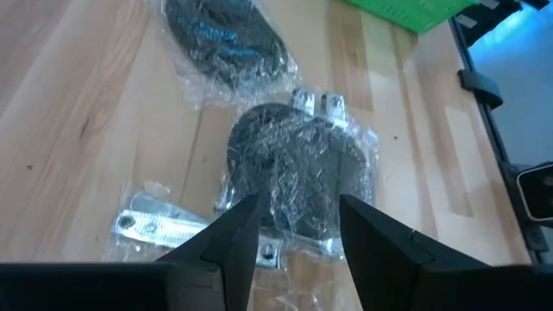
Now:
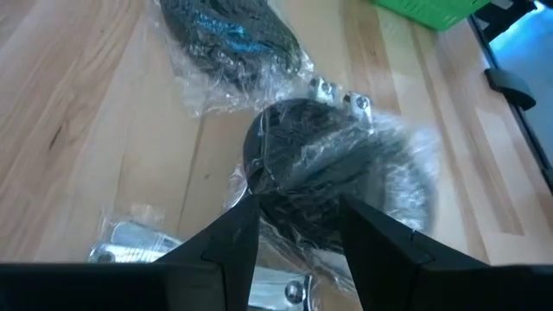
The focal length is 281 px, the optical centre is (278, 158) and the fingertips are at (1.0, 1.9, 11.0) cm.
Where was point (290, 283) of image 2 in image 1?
[265, 245]
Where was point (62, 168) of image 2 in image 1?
[91, 152]
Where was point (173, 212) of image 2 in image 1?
[177, 187]
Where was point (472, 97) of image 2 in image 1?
[443, 96]
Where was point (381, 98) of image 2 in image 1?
[356, 95]
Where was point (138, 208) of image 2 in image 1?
[150, 184]
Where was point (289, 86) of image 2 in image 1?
[274, 86]
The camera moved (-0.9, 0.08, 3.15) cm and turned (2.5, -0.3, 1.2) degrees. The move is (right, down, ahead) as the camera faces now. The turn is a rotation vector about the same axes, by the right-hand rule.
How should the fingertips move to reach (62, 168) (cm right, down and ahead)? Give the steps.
Same point in image 1: (91, 152)
Lens distortion: small
With the camera's turn undone = (91, 152) rotated by (-2.5, 0.3, -1.2) degrees = (93, 168)
Shift in x = 93 − 62 = 31 px
Pixels from centre = 93 − 278 = -185 px
Depth = (focal length × move right − pixels from centre × move ahead) ÷ shift = (281 × (-0.9) − (-185) × 3.15) ÷ 31 = (-252.9 − (-582.75)) ÷ 31 = 329.85 ÷ 31 = 10.6 cm
Right of the camera ≈ -8.3 cm
Down from the camera ≈ 0.4 cm
From the fingertips = (right, down, depth) − fingertips = (-8.3, 0.4, 10.6) − (1.0, 1.9, 11.0) = (-9.3, -1.5, -0.4) cm
If I closed now, would that point be between the fingertips? no
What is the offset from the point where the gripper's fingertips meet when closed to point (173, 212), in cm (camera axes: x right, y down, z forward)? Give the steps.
Same point in image 1: (177, 187)
Lens distortion: small, but the parallax is too slight for a reliable depth
Depth by eye ≈ 11.5 cm
Right of the camera = (x − centre x) × depth ÷ focal length = (173 − 278) × 11.5 ÷ 281 = -4.3 cm
Down from the camera = (y − centre y) × depth ÷ focal length = (212 − 158) × 11.5 ÷ 281 = 2.2 cm
From the fingertips = (right, down, depth) − fingertips = (-4.3, 2.2, 11.5) − (1.0, 1.9, 11.0) = (-5.3, 0.3, 0.5) cm
If I closed now, would that point be between the fingertips? no
